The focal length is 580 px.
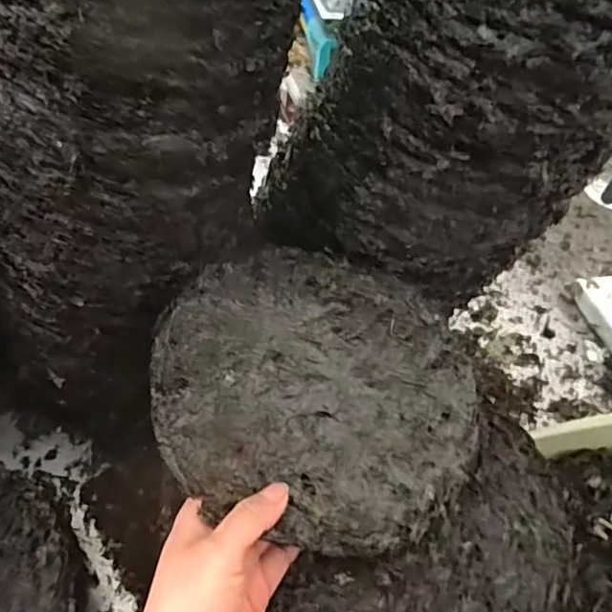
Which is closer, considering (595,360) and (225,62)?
(225,62)

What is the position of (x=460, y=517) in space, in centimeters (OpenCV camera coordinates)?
(8.9, 12.3, 35.2)

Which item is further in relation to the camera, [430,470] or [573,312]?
[573,312]

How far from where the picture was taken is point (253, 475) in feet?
1.07

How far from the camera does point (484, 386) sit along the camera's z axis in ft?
1.93

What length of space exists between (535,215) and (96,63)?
0.992ft

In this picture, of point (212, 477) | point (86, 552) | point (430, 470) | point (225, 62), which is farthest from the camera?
point (86, 552)

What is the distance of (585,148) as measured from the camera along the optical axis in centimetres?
37.2

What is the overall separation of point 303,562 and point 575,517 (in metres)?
0.26

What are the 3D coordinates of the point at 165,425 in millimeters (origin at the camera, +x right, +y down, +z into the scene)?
(-80, 67, 325)

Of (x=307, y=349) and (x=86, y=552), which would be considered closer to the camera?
(x=307, y=349)

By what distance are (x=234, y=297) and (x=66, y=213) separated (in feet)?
0.39

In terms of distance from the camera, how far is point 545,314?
66.3cm

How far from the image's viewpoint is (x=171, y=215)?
0.35 m

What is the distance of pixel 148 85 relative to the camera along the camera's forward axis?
0.913 feet

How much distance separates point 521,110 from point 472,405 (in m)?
0.18

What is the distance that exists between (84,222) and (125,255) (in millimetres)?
37

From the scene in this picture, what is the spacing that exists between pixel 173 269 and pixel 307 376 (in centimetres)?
11.5

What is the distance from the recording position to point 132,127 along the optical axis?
291mm

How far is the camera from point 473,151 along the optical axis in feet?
1.16

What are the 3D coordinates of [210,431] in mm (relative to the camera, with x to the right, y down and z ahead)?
(-55, 71, 330)

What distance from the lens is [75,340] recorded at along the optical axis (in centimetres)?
42.0

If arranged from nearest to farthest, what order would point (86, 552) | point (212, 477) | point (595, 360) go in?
1. point (212, 477)
2. point (86, 552)
3. point (595, 360)
